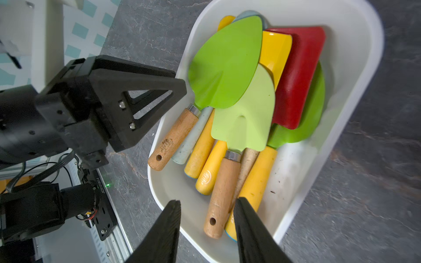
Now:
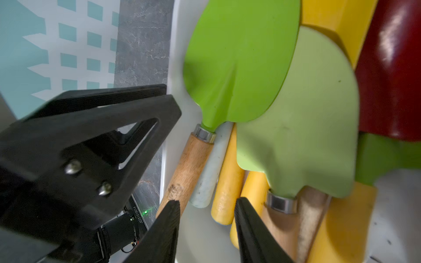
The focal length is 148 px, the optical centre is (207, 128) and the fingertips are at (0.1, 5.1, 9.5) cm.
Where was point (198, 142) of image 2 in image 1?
[190, 113]
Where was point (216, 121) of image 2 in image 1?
[204, 104]
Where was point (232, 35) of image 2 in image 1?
[223, 57]
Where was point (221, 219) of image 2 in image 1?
[191, 173]
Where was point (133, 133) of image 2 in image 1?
[143, 98]
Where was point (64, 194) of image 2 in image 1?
[113, 119]
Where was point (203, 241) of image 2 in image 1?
[174, 188]
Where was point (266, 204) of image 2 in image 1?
[225, 157]
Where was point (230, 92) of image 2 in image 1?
[215, 88]
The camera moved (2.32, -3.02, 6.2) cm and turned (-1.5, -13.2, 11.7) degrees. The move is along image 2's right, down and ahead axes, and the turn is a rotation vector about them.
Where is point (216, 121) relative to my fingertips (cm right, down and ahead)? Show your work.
Same point in image 1: (204, 104)
Lens distortion: small, but non-square pixels can throw off triangulation
Estimated depth ≈ 12.2 cm
Right of the camera = (x - centre x) × depth / focal length = (216 - 207) × 12.2 / 148 = 0.7 cm
Down from the camera = (y - centre y) × depth / focal length = (121 - 128) × 12.2 / 148 = -0.6 cm
From the fingertips = (right, down, depth) - fingertips = (0.7, -0.6, 12.2) - (0.1, 5.1, 9.5) = (0.6, -5.7, 2.7) cm
Between the fingers? no
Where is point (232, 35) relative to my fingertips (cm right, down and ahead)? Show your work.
Same point in image 1: (223, 57)
Lens distortion: small, but non-square pixels can throw off triangulation
Estimated depth ≈ 10.8 cm
Right of the camera ≈ 1.8 cm
Down from the camera ≈ -6.4 cm
From the fingertips = (right, down, depth) - fingertips = (1.8, -6.4, 10.8) - (0.1, 5.1, 9.5) = (1.7, -11.5, 1.3) cm
Between the fingers? no
